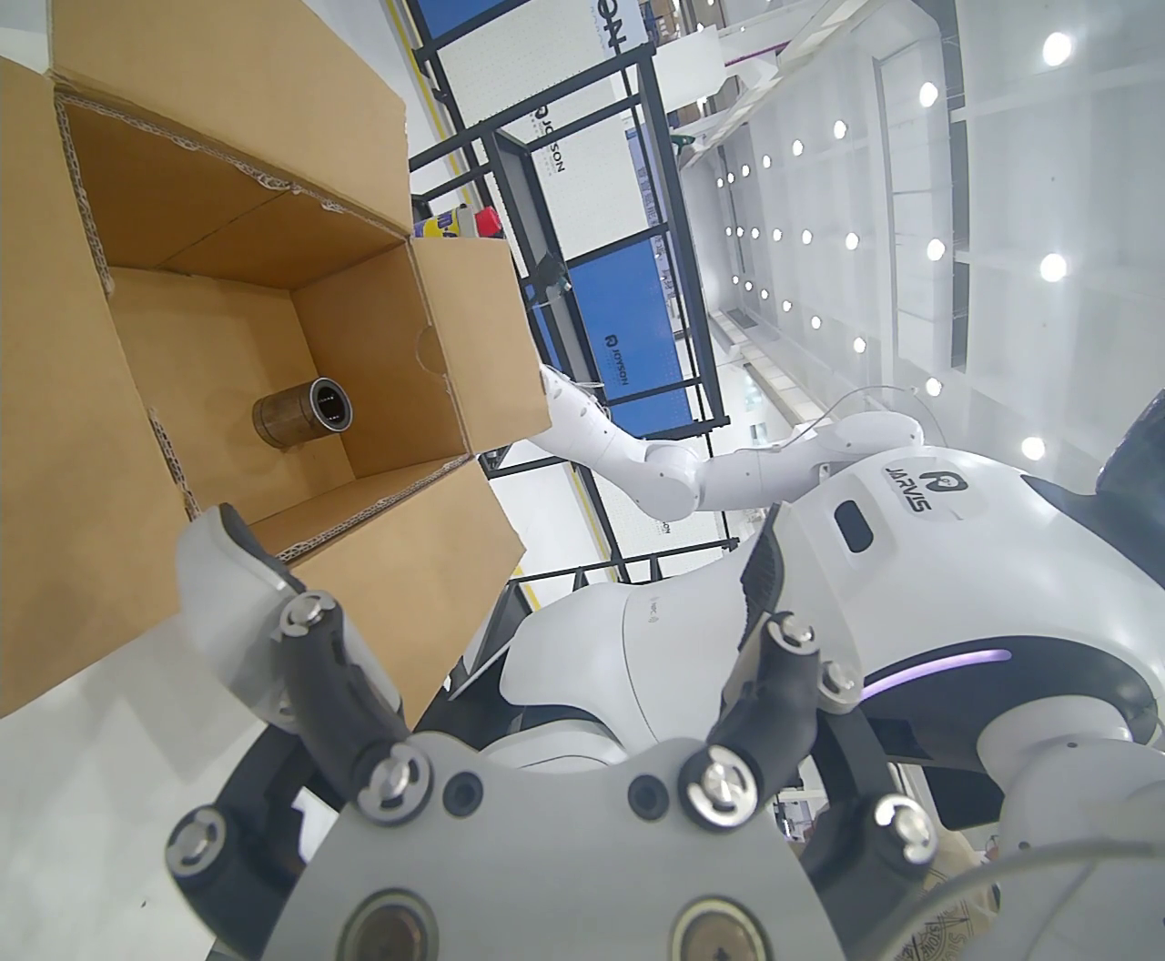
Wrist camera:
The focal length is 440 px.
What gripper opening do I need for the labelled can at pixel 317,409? 4.9 cm, roughly.
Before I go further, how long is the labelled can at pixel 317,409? I'd guess 8.5 cm.
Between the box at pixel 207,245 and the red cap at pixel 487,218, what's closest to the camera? The closer one is the box.
